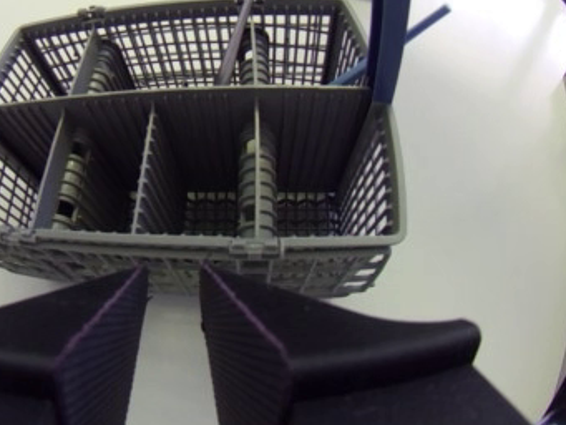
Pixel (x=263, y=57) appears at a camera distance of 0.204 metres.
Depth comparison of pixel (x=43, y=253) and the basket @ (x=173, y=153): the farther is the basket @ (x=173, y=153).
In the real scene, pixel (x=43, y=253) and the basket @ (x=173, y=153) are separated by 0.089 metres, point to point.
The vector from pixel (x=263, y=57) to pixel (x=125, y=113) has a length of 0.086 metres.
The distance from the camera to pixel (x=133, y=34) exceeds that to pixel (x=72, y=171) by 0.033 metres.
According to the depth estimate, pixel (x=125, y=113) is 0.173 metres from the camera.
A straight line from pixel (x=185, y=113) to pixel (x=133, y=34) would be 0.082 metres long.
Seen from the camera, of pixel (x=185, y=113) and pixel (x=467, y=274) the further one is pixel (x=467, y=274).
